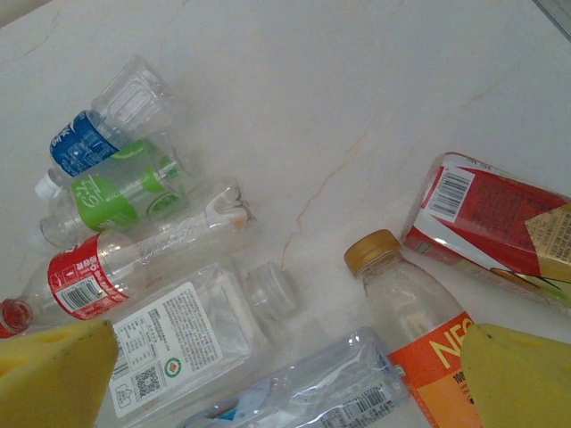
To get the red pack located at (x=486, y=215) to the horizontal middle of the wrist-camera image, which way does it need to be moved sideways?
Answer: Left.
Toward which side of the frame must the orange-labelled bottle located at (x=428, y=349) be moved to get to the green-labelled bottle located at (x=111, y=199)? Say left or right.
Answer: Left.
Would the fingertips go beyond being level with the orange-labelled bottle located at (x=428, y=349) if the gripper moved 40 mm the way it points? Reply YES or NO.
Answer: NO.
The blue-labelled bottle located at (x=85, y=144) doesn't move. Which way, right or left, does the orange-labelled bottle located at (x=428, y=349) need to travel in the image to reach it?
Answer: Left.
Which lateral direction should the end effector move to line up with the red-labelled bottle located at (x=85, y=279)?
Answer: Left.
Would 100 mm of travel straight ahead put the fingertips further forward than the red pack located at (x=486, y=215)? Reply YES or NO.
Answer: NO.
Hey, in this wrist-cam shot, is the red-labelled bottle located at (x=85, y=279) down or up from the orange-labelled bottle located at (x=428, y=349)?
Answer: Up.
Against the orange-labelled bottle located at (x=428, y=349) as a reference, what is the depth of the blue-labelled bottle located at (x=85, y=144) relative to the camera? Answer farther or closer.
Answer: Farther.
